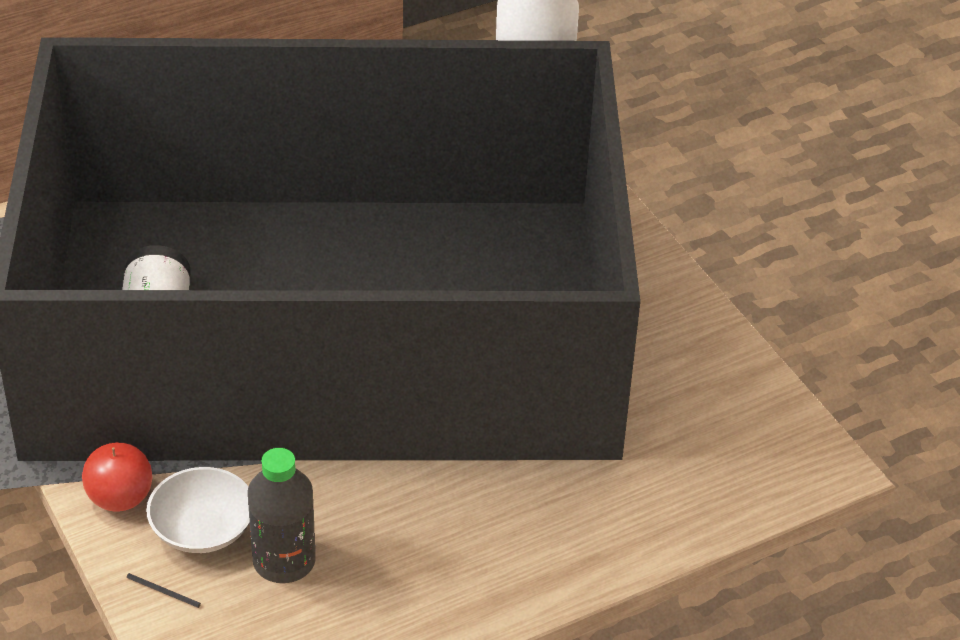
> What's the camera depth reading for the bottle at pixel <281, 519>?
Approximately 1.89 meters.
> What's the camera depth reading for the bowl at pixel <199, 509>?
Approximately 2.01 meters.
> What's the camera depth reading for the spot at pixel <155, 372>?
Approximately 1.97 meters.
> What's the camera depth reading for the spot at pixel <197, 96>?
Approximately 2.23 meters.
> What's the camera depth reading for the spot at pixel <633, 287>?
Approximately 1.94 meters.
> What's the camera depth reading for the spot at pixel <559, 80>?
Approximately 2.23 meters.
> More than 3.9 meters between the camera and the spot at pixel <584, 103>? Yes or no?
No.
